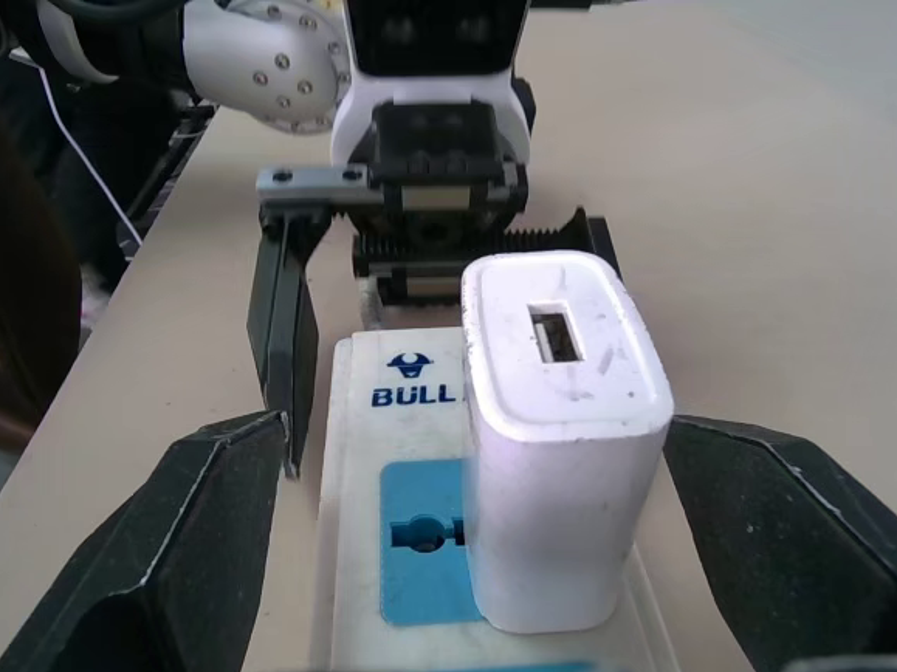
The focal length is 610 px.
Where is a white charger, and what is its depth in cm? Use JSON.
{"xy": [566, 383], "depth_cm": 8.2}
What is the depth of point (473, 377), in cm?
8.5
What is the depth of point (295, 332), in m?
0.157
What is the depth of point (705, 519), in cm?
9.0
